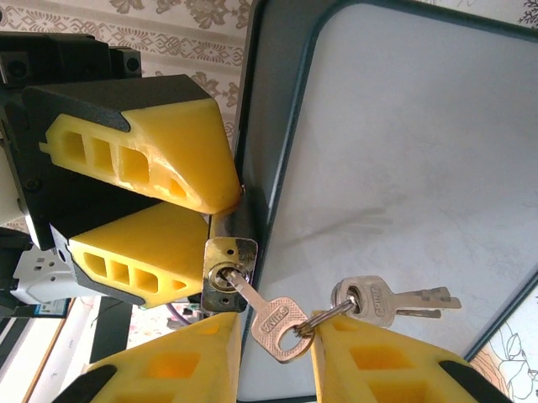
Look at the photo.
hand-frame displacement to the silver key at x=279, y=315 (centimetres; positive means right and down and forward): 0.1, -1.3, -0.9
